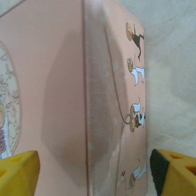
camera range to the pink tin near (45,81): 103 mm
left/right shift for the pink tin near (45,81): left by 32 mm
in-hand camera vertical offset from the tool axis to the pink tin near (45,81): up by 37 mm
